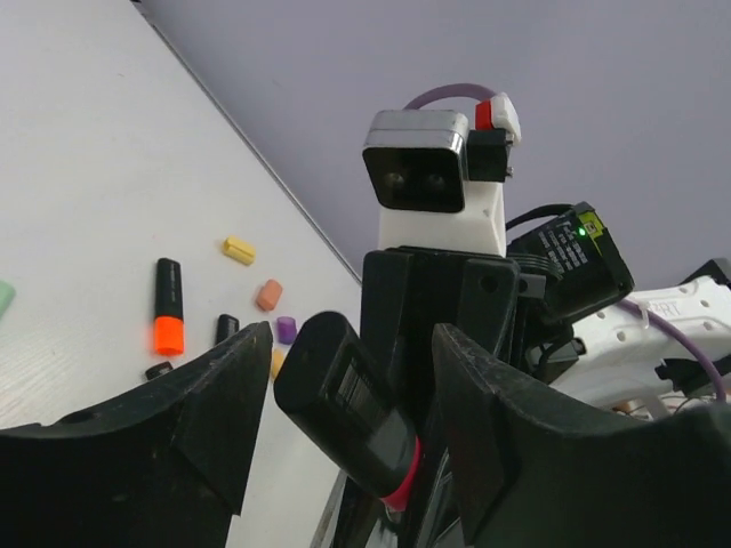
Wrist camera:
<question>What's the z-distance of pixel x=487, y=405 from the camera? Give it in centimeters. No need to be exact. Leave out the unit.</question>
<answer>8</answer>
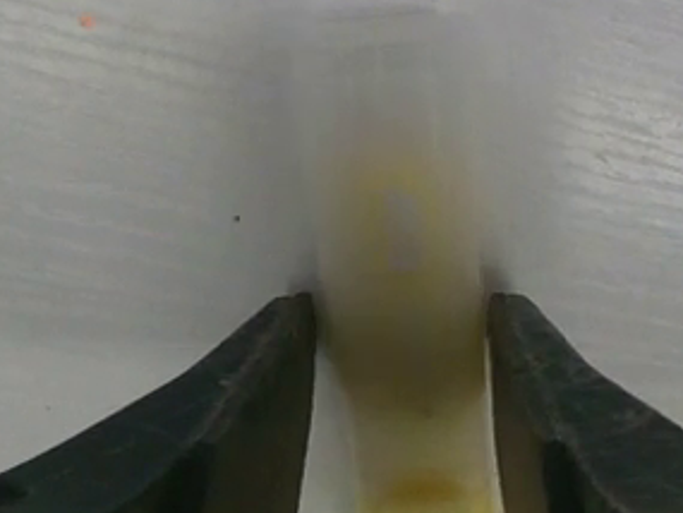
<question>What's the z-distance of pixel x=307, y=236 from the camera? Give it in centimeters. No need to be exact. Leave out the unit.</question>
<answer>14</answer>
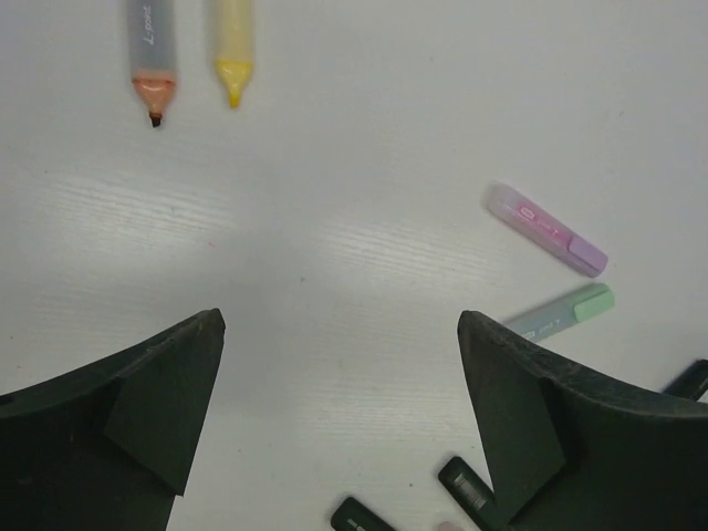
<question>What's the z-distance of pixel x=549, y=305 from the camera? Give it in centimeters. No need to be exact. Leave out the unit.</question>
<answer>35</answer>
